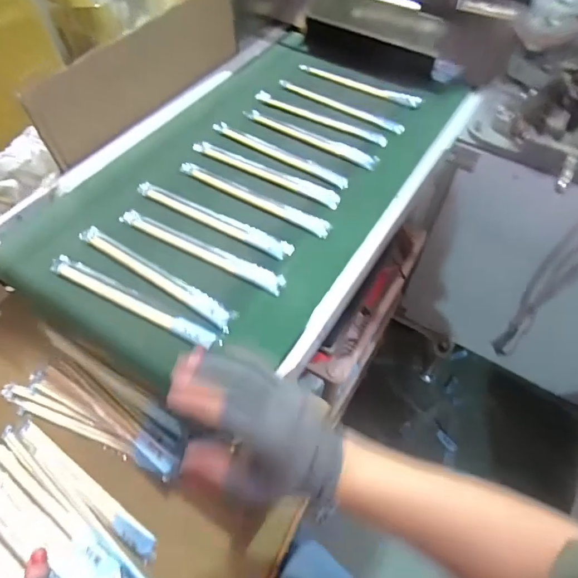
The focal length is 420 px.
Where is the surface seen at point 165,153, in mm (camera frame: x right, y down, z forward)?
(-178, -195, 607)

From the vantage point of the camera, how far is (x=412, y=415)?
1.02 m

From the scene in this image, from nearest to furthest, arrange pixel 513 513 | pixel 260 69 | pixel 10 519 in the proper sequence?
pixel 513 513, pixel 10 519, pixel 260 69

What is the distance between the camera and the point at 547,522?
30.3 cm

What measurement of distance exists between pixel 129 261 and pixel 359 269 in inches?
10.75

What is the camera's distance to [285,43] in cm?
80.8

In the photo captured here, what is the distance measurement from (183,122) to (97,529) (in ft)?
1.79

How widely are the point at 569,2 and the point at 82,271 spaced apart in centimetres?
79.6

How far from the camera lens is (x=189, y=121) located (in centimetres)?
64.7

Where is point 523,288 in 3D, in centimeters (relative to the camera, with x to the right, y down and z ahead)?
(42.6, -0.2, 76.7)

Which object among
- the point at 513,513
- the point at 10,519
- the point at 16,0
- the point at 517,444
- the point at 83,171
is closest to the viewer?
the point at 513,513

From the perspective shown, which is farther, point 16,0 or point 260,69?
point 16,0

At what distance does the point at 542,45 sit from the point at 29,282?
0.77 metres

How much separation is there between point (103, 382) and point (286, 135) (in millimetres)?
434

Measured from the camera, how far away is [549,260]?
2.306ft

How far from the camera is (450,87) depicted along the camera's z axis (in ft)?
2.44

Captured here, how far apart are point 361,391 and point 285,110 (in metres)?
0.66

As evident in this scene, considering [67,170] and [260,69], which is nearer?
[67,170]

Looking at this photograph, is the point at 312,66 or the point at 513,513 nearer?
the point at 513,513

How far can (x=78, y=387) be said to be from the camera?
506mm

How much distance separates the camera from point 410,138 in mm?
642

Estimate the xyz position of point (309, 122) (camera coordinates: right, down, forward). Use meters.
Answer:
(0.033, -0.265, 0.671)

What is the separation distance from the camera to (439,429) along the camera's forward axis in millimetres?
1013
